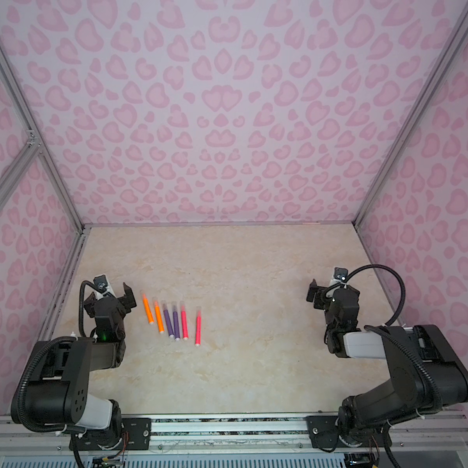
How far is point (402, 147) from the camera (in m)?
0.969
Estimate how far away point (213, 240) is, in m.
1.184
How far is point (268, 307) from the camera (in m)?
0.989
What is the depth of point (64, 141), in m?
0.980
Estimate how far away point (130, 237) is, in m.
1.208
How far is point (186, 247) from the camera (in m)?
1.162
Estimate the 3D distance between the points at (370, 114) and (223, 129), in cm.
46.5
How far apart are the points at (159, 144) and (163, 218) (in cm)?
33.9
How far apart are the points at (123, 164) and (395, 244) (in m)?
1.019
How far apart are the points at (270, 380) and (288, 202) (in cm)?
68.6
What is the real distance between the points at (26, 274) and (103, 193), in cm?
40.8
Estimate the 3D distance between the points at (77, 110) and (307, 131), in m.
0.741
